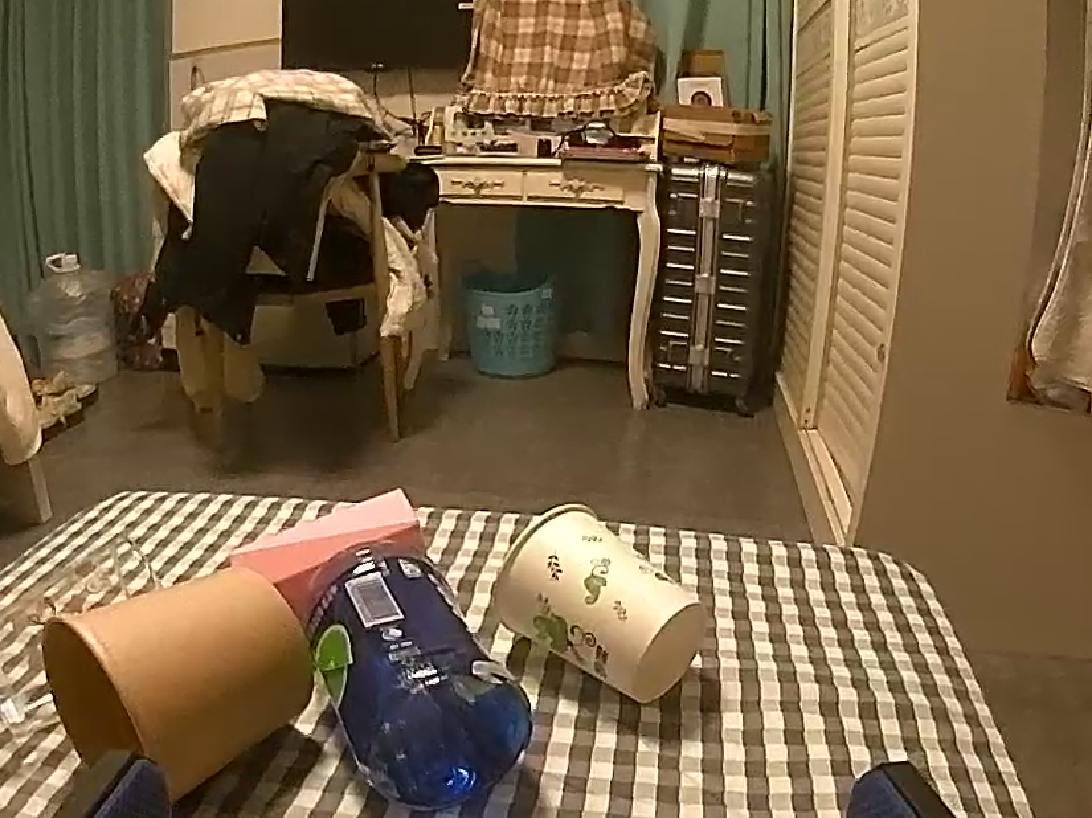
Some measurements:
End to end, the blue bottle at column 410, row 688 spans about 123 millimeters.
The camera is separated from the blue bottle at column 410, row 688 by 273 millimeters.
